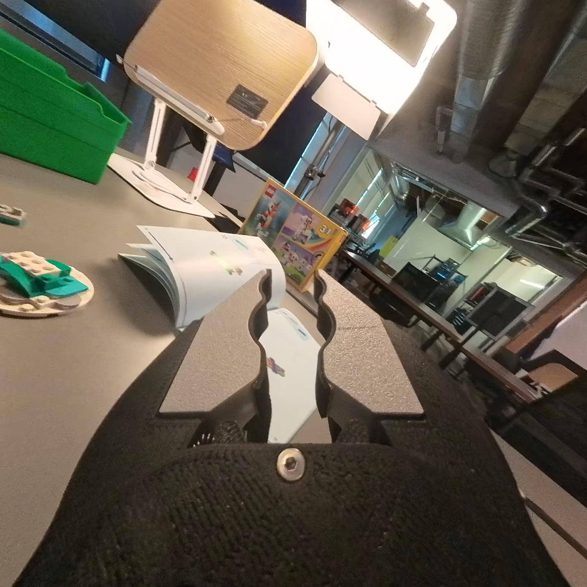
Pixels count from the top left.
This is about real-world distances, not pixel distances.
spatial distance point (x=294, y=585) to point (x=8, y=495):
13 cm
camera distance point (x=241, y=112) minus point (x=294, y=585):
39 cm
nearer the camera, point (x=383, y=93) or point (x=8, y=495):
point (x=8, y=495)
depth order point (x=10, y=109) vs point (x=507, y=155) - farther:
point (x=507, y=155)
